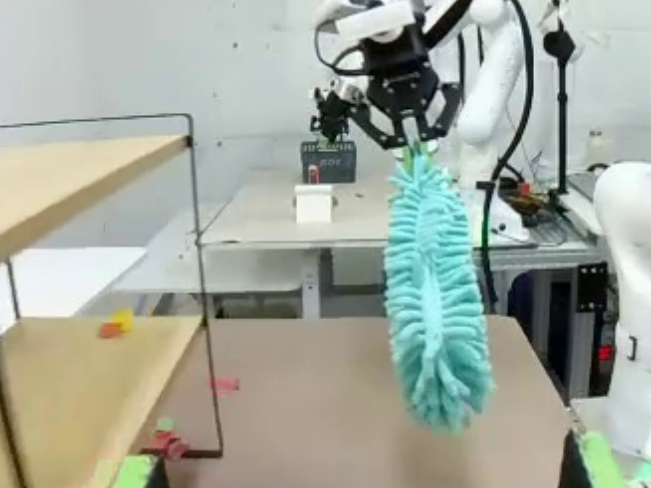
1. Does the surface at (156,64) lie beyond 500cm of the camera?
Nope.
